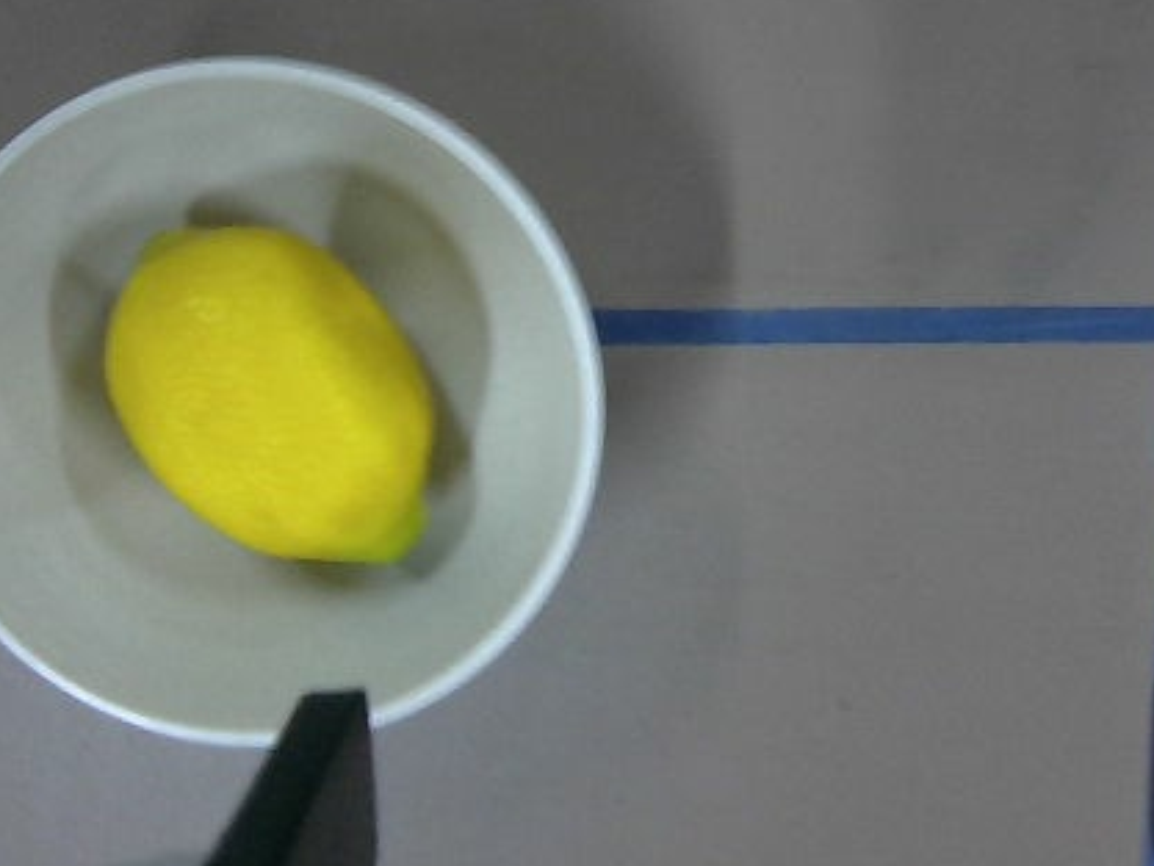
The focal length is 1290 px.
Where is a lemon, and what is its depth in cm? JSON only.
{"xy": [269, 391], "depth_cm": 29.0}
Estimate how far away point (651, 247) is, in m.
0.34
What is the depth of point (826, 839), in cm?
36.8
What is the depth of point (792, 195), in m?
0.34
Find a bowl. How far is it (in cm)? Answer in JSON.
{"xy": [195, 634], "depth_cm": 31.1}
